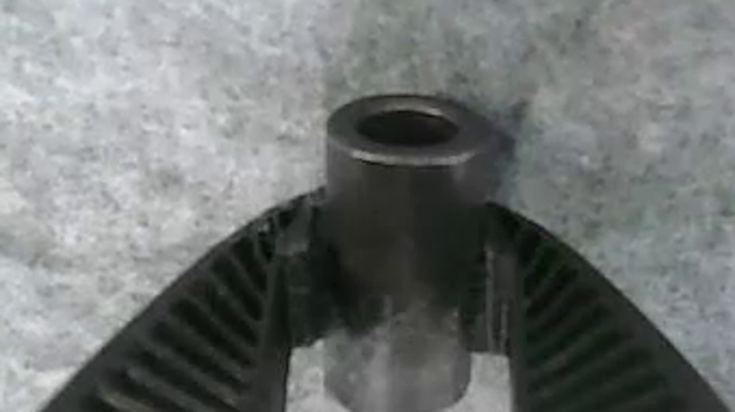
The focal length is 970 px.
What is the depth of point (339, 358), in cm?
11.4
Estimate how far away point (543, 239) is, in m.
0.113
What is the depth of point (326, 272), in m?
0.113
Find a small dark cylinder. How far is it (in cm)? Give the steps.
Pixel: (413, 157)
Endpoints: (332, 252), (473, 262)
Span in pixels = √((473 − 332)² + (262 − 252)²) = 141 px
Physical span ≈ 1.6 cm
Distance = focal length × physical span ÷ span in pixels = 970 × 1.6 ÷ 141 = 11.0 cm
